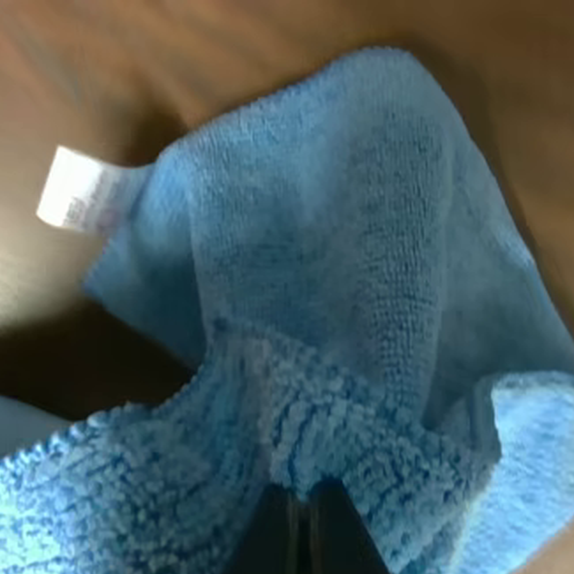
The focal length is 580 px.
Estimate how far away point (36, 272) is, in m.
0.18
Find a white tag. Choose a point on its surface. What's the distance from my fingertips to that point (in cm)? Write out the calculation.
Where the fingertips would meet: at (293, 526), depth ≈ 9.5 cm
White tag: at (75, 189), depth ≈ 17.6 cm
Ahead = object depth − fingertip depth = 17.6 − 9.5 = 8.1 cm
Right of the fingertips ≈ -6.8 cm
Down from the fingertips ≈ -7.4 cm
Total distance = √(ahead² + right² + down²) = √(8.1² + (-6.8)² + (-7.4)²) = 12.9 cm
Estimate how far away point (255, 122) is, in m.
0.17
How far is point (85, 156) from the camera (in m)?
0.17
